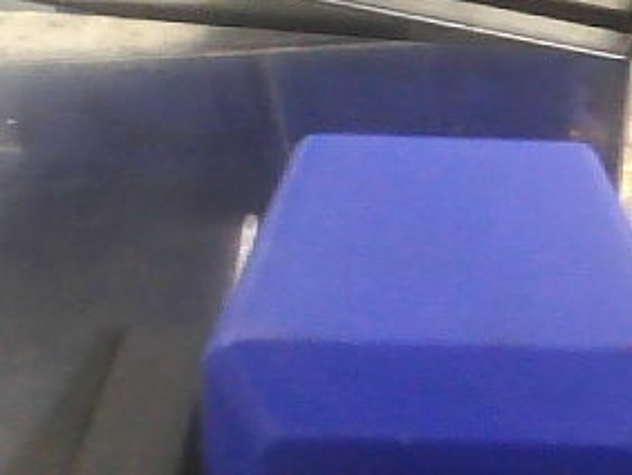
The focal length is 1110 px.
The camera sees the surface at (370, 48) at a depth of 24 inches.
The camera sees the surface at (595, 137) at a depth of 21 inches.
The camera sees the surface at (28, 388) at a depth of 17 inches.
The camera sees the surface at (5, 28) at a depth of 26 inches.
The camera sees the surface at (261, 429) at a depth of 4 inches.
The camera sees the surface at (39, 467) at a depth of 4 inches.
